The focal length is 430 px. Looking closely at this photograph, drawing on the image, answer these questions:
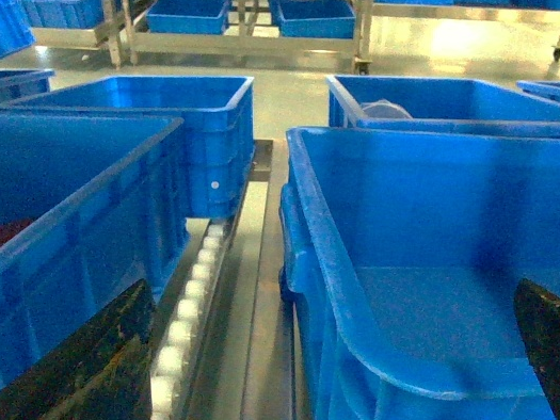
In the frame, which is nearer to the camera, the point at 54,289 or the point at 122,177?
the point at 54,289

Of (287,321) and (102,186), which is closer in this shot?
(102,186)

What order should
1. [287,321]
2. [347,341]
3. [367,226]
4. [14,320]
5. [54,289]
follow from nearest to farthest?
[347,341], [14,320], [54,289], [287,321], [367,226]

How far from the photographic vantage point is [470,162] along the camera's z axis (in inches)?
17.54

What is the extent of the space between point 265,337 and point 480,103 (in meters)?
0.774

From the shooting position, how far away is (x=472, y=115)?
37.25 inches

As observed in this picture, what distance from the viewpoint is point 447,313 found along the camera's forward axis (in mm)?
435

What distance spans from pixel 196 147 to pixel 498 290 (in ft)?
1.374

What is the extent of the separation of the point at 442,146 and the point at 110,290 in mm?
343

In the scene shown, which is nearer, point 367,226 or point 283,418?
point 283,418

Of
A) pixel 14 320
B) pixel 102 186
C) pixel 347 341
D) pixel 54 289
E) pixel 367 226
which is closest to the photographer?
pixel 347 341

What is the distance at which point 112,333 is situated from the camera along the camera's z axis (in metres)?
0.083

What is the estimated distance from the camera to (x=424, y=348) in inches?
15.51

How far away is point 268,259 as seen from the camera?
46.9 cm

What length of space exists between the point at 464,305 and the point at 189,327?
0.286m

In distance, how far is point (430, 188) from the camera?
45.6 centimetres

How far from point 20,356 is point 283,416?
175 millimetres

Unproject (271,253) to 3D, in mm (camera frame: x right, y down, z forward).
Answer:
(-9, 47, 471)

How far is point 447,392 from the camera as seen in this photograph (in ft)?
0.430

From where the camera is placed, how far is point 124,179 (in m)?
0.375

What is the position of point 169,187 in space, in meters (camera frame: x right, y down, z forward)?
(-0.128, -0.027, 0.503)

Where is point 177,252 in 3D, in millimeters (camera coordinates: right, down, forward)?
(-128, 52, 545)

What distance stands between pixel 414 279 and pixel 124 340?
1.431 ft
